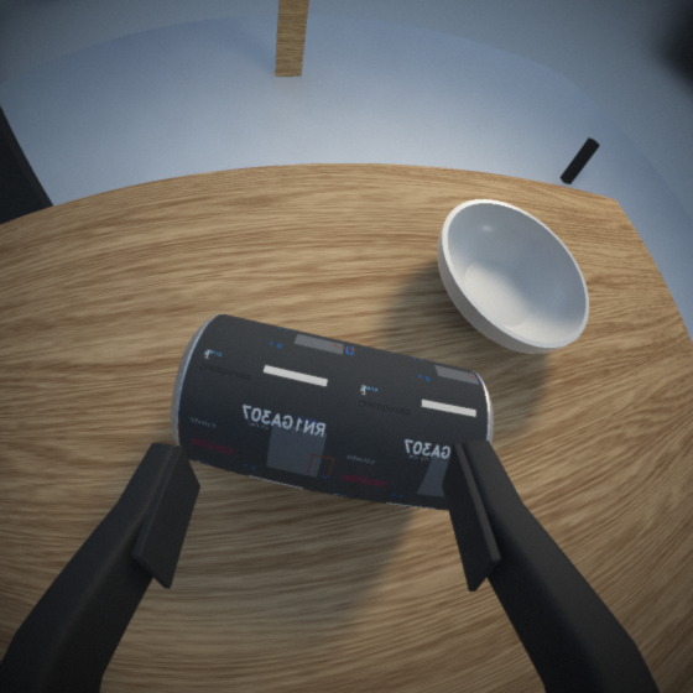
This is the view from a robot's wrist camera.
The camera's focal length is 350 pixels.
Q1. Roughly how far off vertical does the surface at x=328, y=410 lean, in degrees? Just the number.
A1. 81

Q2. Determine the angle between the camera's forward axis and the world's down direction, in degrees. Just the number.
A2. 25

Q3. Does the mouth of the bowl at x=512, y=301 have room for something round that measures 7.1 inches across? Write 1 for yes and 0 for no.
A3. 0

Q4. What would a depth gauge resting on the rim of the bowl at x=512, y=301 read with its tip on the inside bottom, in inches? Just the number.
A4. 1.3

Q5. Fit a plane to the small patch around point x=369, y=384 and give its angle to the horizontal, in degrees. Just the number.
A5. 12

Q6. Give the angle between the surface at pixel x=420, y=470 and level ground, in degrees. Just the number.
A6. 37

